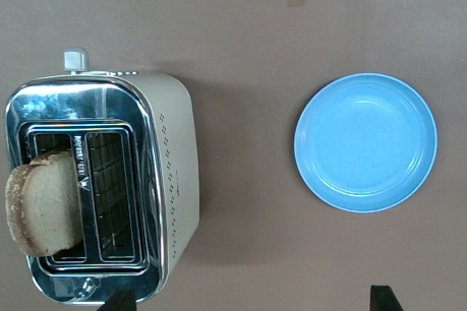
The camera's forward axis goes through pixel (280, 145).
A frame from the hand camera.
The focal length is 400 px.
### position of the bread slice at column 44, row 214 wrt camera, x forward, y left, z up, units mm?
(379, 230, -67)

### The toaster's position minus the fingertip position, in camera axes x forward, y left, z up, units of mm: what is it?
(222, 142, 84)

